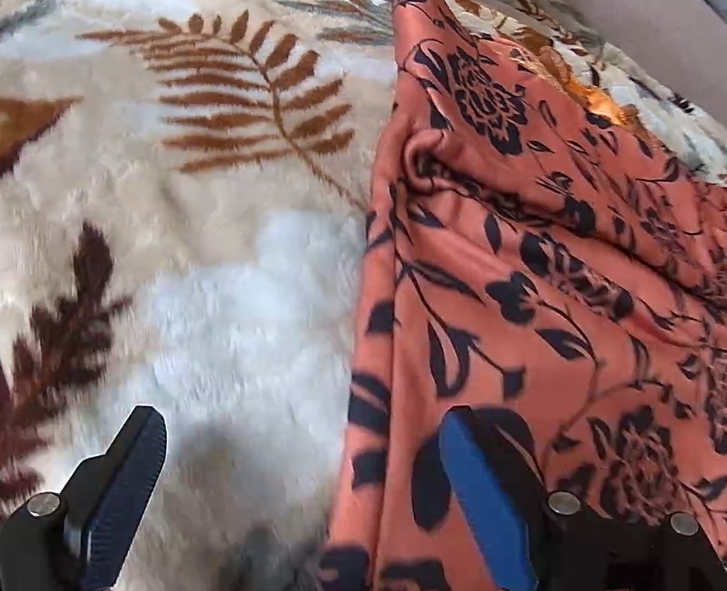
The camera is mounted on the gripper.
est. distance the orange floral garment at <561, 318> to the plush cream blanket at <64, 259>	19.4 cm
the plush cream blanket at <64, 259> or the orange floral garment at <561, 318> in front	the plush cream blanket
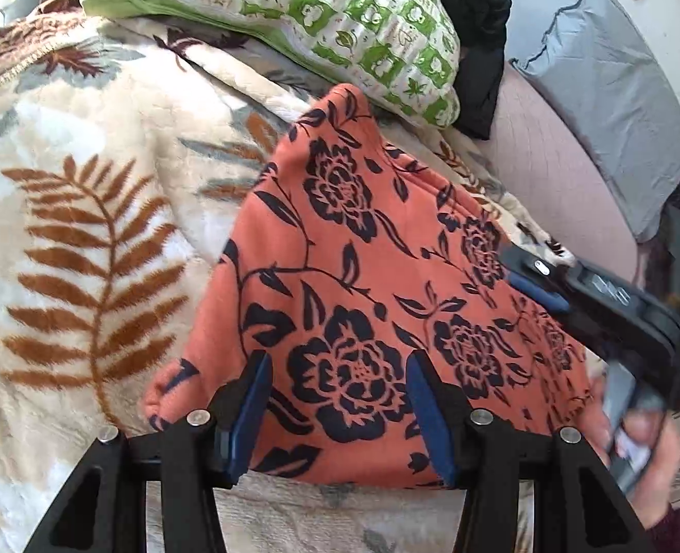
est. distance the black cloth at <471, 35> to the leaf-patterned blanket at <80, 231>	57.1 cm
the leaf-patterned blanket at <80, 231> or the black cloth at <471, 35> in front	the leaf-patterned blanket
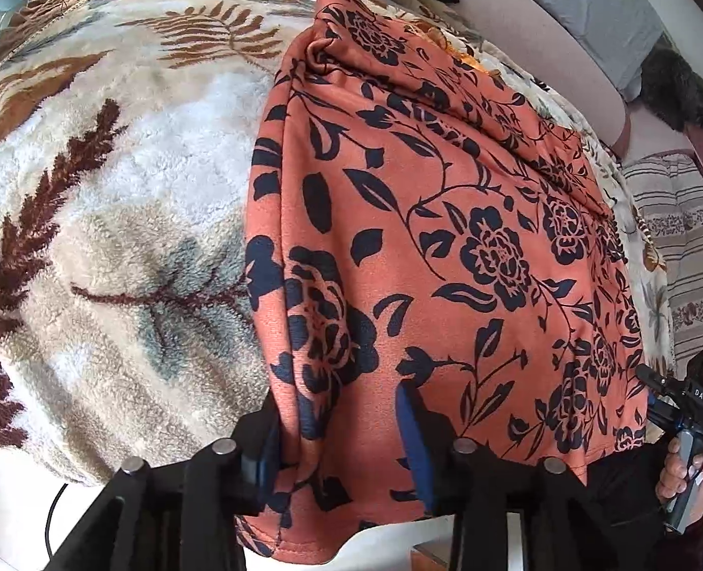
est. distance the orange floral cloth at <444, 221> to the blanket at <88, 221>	18.5 cm
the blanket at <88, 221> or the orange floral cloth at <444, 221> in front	the blanket
